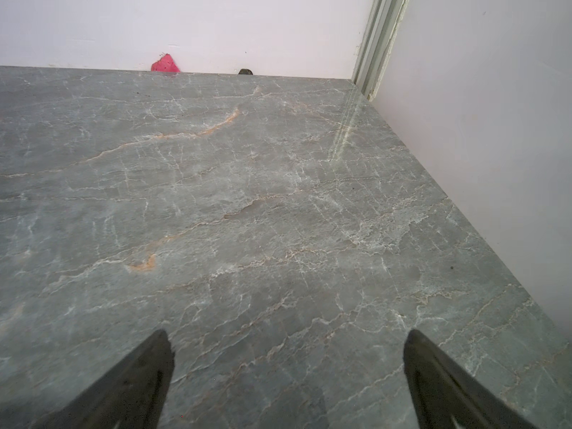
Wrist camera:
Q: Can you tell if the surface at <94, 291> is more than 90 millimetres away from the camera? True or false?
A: True
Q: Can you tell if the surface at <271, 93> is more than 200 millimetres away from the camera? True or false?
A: True
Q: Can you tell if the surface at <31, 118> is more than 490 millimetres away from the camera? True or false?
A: False
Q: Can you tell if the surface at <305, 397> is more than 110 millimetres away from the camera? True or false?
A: True
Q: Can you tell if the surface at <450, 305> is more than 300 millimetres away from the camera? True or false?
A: False
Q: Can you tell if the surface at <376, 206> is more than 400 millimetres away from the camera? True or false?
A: False
